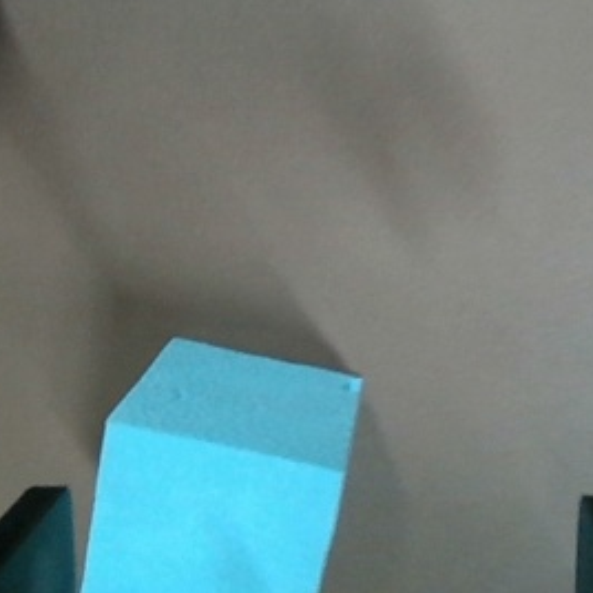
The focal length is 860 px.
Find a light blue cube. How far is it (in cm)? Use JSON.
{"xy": [224, 461], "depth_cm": 20.5}
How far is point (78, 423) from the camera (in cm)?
26.9
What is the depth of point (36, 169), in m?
0.254
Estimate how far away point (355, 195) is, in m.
0.250
